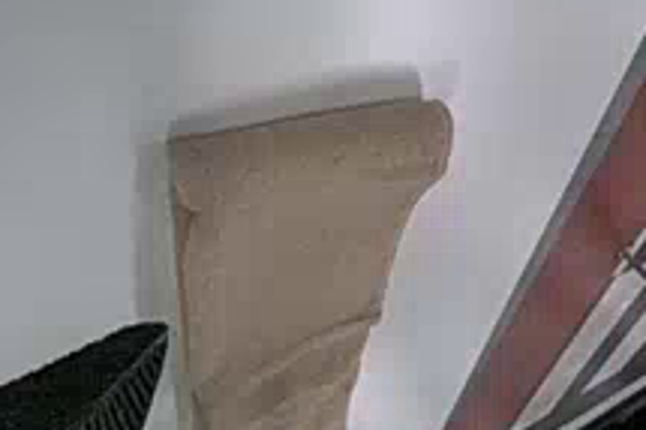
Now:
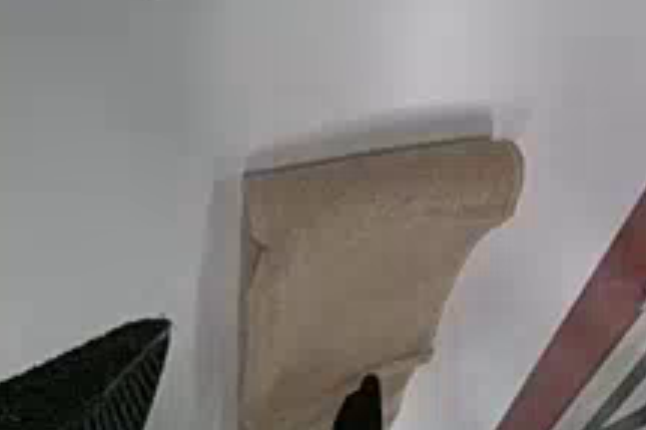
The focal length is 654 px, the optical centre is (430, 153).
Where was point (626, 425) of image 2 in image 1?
[605, 389]
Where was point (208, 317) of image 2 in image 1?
[150, 287]
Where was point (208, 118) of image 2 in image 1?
[126, 84]
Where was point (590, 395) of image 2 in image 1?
[568, 362]
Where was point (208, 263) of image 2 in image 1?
[143, 231]
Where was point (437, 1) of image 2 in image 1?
out of view
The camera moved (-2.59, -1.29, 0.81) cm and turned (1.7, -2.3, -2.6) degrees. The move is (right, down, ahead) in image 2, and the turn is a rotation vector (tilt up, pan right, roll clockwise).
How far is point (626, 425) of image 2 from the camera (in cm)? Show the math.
Same point in image 1: (605, 389)
Lens distortion: small
Corrected for the turn = (605, 389) rotated by (-1.7, 2.3, 2.6) degrees = (624, 423)
Shift in x = 624 - 626 = -2 px, too small to triangulate
Estimated depth ~ 616.8 cm
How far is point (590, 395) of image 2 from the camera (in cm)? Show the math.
Same point in image 1: (568, 362)
Lens distortion: small
Corrected for the turn = (568, 362) rotated by (-1.7, 2.3, 2.6) degrees = (587, 392)
Shift in x = 587 - 590 = -3 px, too small to triangulate
Estimated depth ~ 463.5 cm
